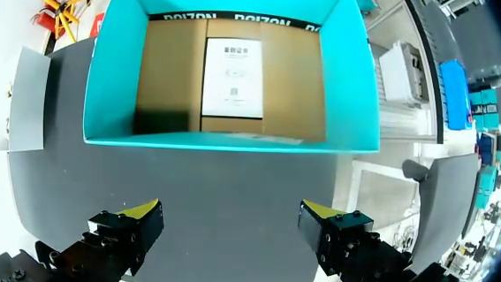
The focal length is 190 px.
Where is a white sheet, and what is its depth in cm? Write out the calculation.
Pixel: (233, 78)
Opposite edges: (204, 78), (261, 78)
Span in the image = 261 − 204 = 57 px
Physical span ≈ 11.1 cm
Distance from the camera = focal length × physical span / span in the image = 190 × 11.1 / 57 = 37.0 cm
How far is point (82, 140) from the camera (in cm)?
34.4
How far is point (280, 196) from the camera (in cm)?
35.4
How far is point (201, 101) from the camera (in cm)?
34.6
